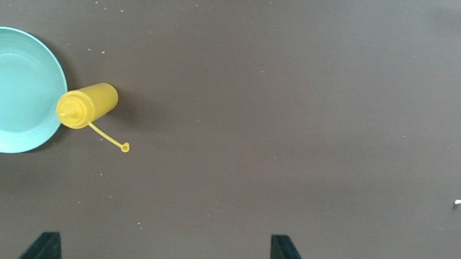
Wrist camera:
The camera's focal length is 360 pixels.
Could you tell me the side and height adjustment to line the gripper up with the yellow squeeze bottle at pixel column 86, row 104? Answer in cm. Count right and down as positive. -> (-11.5, -3.9)
Tell me the along-axis distance from the gripper's tips to the yellow squeeze bottle at pixel column 86, row 104. Answer in cm. -> 27.5
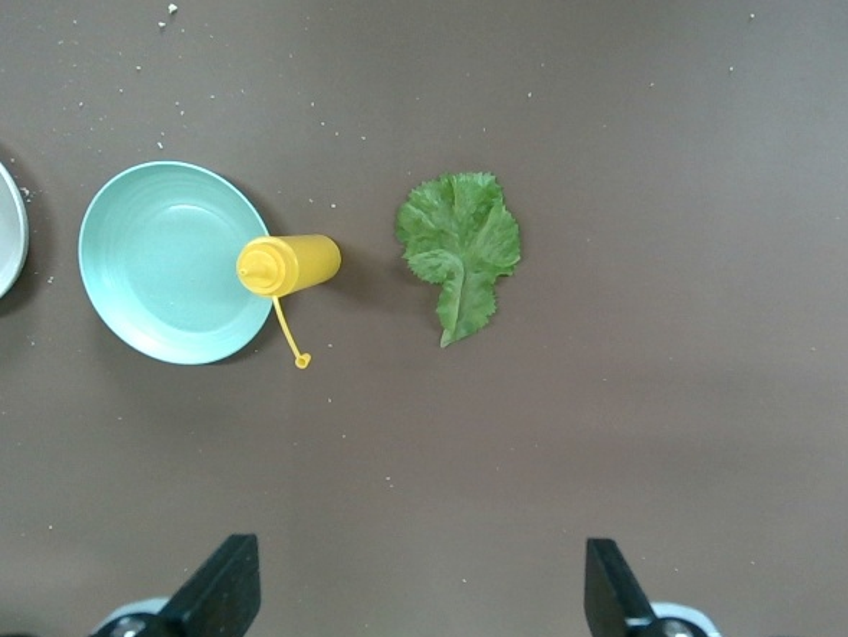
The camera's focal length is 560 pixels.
Could you tell me the side and height adjustment to line the gripper up with the yellow squeeze bottle at pixel column 277, row 267? Answer in cm. Use signs: + is right and down. -> (-12.6, -9.0)
Tell me the along-axis distance from the gripper's tips to the yellow squeeze bottle at pixel column 277, row 267. Answer in cm. -> 26.4
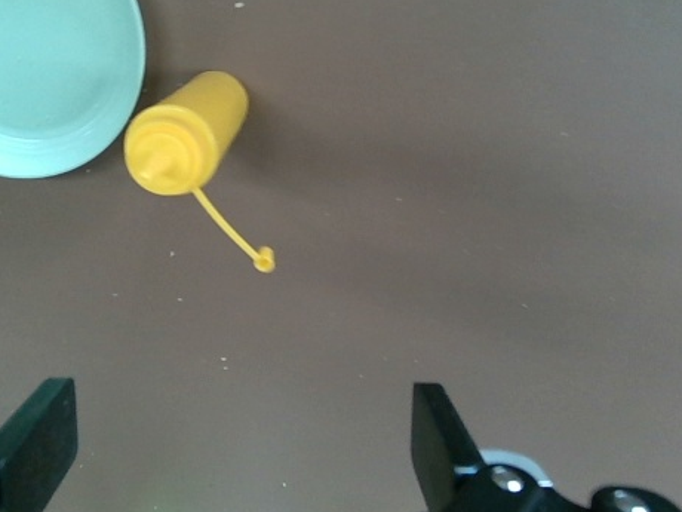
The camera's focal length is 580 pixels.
Could you tell me the side and height adjustment to line the gripper up with the mint-green plate at pixel column 2, row 20? Answer in cm. Positive means right and down. -> (-18.9, -14.9)
Tell me the along-axis distance from the gripper's tips to the yellow squeeze bottle at pixel column 180, row 138. Answer in cm. -> 12.3
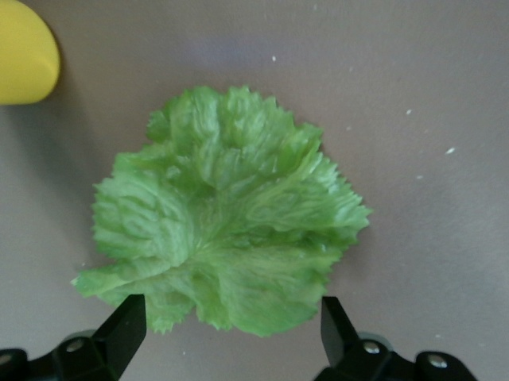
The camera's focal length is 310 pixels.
Could you tell me the side and height adjustment to line the gripper up with the yellow bottle at pixel column 29, row 51? Answer in cm. Use signs: + is right and down. -> (-8.9, -12.4)
